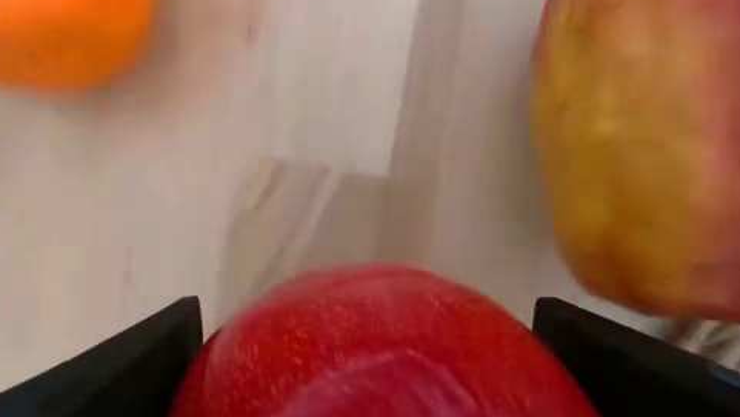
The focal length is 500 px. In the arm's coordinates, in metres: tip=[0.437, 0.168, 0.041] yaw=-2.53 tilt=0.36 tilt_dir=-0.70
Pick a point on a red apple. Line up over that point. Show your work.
Red apple: pixel (396, 390)
Where the gripper would land: (376, 316)
Error right in the image ≈ 0.002 m
Error up in the image ≈ -0.002 m
Image right, in the arm's axes = (cos(yaw), sin(yaw)) = (cos(-2.53), sin(-2.53)) = (-0.819, -0.574)
Image up, in the arm's axes = (-sin(yaw), cos(yaw)) = (0.574, -0.819)
Move = error right × image right + error up × image up = 0.002 × (-0.819, -0.574) + (-0.002) × (0.574, -0.819) = (-0.003, 0.000) m
Goal = tip + move = (0.437, 0.168) + (-0.003, 0.000) = (0.434, 0.168) m
Length of the move = √((-0.003)² + 0.000²) = 0.003 m
Lined up before moving (within 0.02 m)? 0.003 < 0.02, so yes
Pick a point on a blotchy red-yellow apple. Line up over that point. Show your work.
Blotchy red-yellow apple: pixel (680, 126)
Where the gripper would land: (376, 316)
Error right in the image ≈ 0.051 m
Error up in the image ≈ 0.036 m
Image right, in the arm's axes = (cos(yaw), sin(yaw)) = (cos(-2.53), sin(-2.53)) = (-0.819, -0.574)
Image up, in the arm's axes = (-sin(yaw), cos(yaw)) = (0.574, -0.819)
Move = error right × image right + error up × image up = 0.051 × (-0.819, -0.574) + 0.036 × (0.574, -0.819) = (-0.021, -0.059) m
Goal = tip + move = (0.437, 0.168) + (-0.021, -0.059) = (0.416, 0.109) m
Length of the move = √((-0.021)² + (-0.059)²) = 0.063 m
Lined up before moving (within 0.02 m)? 0.063 ≥ 0.02, so no
